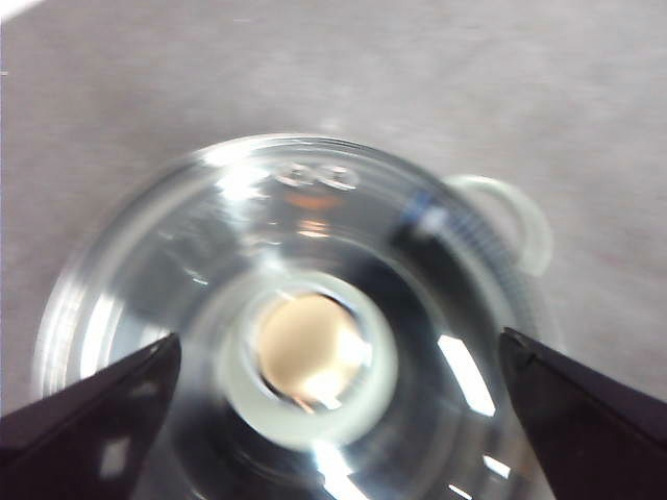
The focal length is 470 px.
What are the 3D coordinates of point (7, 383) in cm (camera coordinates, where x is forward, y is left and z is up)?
(35.3, 24.9, -10.0)

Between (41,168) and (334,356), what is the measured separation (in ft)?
1.19

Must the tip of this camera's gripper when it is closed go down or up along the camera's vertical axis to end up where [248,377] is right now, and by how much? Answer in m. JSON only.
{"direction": "down", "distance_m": 0.025}

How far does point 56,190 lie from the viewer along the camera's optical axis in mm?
404

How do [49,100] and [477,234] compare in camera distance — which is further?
[49,100]

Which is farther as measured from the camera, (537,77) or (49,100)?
(537,77)

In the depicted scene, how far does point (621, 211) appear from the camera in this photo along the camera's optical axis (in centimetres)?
43.0

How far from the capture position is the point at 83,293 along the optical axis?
0.24 m

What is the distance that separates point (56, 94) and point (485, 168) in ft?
1.31

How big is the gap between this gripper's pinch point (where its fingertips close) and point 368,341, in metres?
0.07

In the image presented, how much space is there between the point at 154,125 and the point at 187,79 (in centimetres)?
5.6

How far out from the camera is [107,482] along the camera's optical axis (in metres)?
0.10

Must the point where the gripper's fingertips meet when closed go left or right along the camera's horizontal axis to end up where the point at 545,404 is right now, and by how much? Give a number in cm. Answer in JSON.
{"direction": "right", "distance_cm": 4.7}

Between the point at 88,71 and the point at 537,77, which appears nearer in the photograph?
the point at 88,71

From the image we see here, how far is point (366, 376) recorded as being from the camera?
0.20 meters

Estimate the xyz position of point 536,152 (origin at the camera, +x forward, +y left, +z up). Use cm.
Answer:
(44.6, -18.3, 9.2)

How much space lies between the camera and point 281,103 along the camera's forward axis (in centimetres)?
44.6

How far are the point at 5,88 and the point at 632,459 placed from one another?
536 mm

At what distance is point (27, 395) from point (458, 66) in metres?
0.47

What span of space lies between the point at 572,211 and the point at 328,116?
239 mm

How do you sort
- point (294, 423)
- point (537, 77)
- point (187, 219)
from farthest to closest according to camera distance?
point (537, 77) → point (187, 219) → point (294, 423)

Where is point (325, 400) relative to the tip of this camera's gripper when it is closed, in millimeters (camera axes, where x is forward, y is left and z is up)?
(45, 6, -30)

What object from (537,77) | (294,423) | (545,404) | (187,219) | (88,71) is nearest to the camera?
(545,404)

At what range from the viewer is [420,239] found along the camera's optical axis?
0.911 ft

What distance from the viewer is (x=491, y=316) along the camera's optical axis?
10.32 inches

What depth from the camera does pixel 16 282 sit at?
378 mm

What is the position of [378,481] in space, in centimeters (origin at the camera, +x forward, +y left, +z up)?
(29.9, -2.4, -14.5)
